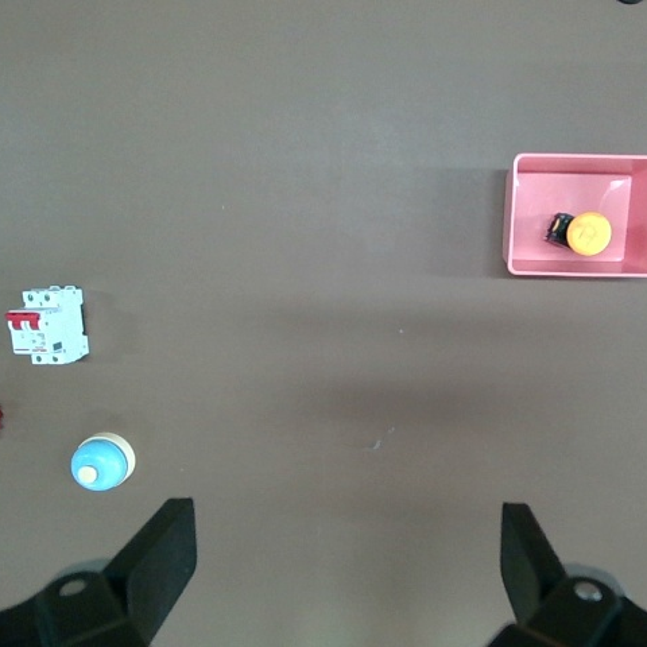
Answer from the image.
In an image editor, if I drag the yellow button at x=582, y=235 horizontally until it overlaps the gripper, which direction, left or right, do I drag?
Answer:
Left
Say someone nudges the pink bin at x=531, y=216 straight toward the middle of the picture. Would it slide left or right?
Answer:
Left
